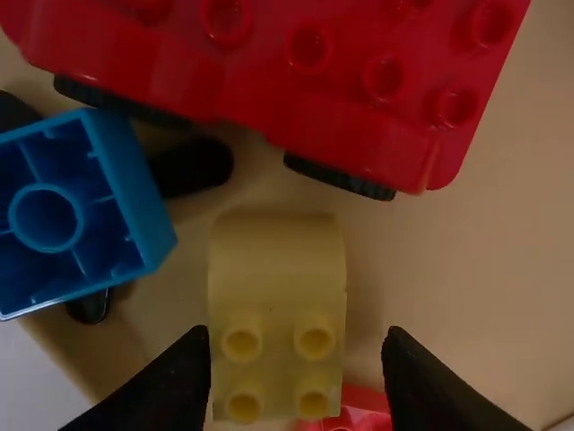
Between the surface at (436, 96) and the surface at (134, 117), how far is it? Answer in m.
0.060 metres.
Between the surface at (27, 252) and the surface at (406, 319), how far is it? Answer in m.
0.098 metres.
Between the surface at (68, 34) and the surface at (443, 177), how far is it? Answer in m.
0.075 metres.
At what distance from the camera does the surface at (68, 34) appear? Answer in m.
0.059 metres.
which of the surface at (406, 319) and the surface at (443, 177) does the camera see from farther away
The surface at (406, 319).
